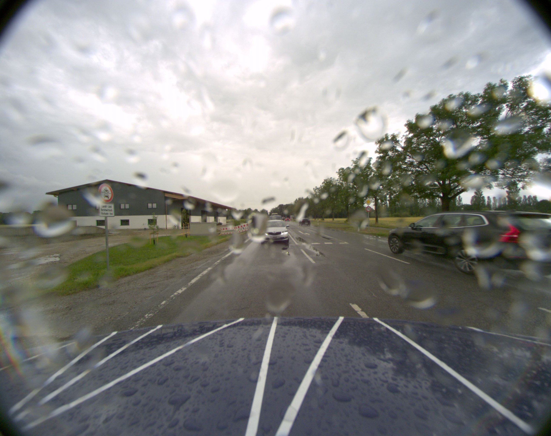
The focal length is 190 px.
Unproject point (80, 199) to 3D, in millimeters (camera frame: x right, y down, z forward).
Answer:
(-41409, -4378, 40941)

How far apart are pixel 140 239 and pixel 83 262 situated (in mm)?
13232

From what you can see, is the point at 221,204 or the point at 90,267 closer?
the point at 90,267

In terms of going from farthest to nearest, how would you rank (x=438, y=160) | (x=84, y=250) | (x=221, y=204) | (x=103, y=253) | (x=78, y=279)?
(x=221, y=204)
(x=438, y=160)
(x=84, y=250)
(x=103, y=253)
(x=78, y=279)

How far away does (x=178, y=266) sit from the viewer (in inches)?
299

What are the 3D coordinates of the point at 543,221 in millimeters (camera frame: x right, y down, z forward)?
(5043, 23, 3661)

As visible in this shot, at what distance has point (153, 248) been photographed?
48.8 ft

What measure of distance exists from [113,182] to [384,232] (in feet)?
168

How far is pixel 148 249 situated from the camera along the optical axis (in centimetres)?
1432

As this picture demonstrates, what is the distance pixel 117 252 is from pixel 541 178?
30.0 m

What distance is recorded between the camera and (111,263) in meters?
9.82

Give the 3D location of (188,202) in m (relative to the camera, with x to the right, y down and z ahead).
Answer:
(-23.99, -4.75, 52.79)

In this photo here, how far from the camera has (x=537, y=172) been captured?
46.5ft

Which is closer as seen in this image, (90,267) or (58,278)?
(58,278)

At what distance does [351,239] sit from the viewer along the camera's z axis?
13.8 meters

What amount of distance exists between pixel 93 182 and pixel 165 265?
154 feet

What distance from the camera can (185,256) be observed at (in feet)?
30.8

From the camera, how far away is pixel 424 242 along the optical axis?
20.9ft

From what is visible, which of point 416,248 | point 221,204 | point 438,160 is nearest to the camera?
point 416,248

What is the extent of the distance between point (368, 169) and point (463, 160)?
15829 mm

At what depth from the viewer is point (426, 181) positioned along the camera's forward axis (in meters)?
20.2

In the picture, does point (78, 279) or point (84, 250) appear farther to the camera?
point (84, 250)

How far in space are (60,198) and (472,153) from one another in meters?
66.1
